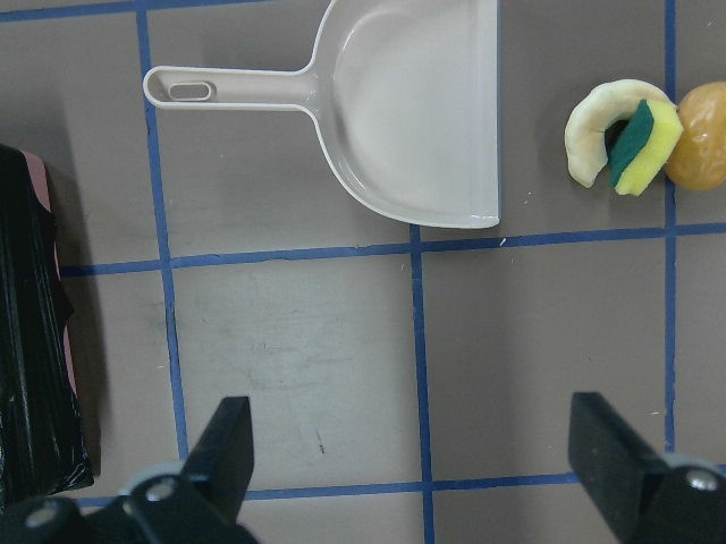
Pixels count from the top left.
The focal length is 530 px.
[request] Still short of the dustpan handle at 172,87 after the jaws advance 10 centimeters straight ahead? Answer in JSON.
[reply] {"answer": true}
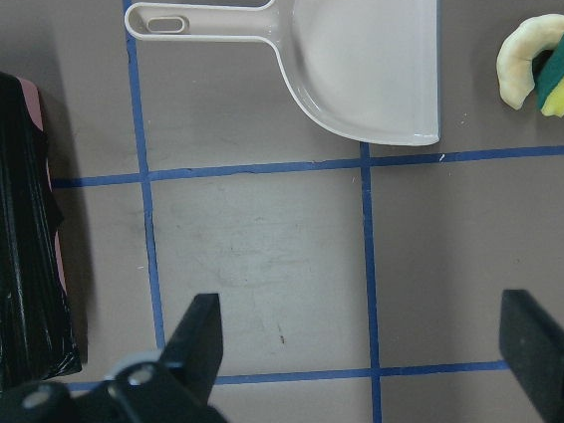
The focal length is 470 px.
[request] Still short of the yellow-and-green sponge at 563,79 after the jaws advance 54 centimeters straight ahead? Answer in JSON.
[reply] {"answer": false}
